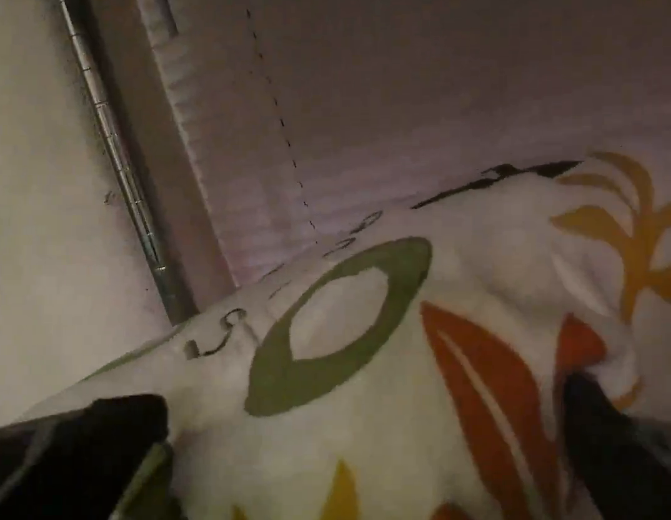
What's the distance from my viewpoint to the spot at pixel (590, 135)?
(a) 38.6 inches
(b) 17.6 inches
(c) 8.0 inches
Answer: b
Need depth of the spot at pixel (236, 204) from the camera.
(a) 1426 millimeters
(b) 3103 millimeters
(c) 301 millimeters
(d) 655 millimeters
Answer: d
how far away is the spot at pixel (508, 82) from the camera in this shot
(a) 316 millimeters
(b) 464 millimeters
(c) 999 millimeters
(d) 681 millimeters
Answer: b
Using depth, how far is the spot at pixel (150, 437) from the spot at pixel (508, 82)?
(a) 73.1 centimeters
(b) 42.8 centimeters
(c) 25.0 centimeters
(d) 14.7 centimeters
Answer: b
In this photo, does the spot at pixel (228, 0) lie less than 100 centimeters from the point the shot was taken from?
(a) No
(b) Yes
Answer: b
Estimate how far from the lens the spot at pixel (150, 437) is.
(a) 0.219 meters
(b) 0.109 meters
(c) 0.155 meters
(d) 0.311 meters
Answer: b
